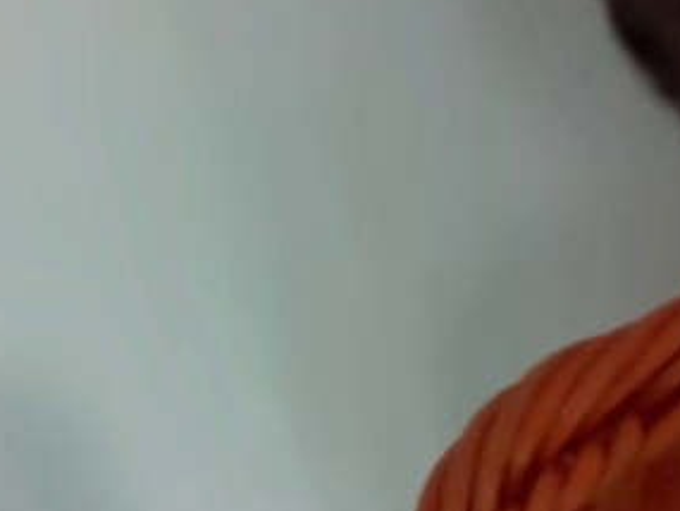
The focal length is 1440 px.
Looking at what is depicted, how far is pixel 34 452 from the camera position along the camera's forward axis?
0.26 m

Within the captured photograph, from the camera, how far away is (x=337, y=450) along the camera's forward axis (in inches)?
10.20

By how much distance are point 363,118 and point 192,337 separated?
0.05 m

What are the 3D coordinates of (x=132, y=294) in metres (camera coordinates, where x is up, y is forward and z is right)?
(-0.007, 0.268, -0.039)

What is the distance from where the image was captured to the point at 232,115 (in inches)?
10.86

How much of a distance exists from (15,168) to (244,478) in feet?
0.24

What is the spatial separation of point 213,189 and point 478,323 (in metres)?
0.06

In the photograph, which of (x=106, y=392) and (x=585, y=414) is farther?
(x=106, y=392)

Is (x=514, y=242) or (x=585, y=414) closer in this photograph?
(x=585, y=414)

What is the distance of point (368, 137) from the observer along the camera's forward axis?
27.4 centimetres

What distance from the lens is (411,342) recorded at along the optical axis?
0.26 metres

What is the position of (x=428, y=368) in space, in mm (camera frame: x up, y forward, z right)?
(-21, 262, 16)

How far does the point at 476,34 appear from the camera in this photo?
10.92 inches

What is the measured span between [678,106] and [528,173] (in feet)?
0.10

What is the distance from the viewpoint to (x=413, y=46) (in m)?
0.28

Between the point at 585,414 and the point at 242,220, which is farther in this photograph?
the point at 242,220

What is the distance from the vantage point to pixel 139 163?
0.27 m

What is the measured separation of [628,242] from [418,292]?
1.53 inches

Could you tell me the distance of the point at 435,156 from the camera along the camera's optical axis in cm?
27.2

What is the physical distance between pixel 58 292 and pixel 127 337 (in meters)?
0.02

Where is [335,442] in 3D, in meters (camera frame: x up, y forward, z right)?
(-0.034, 0.259, -0.001)
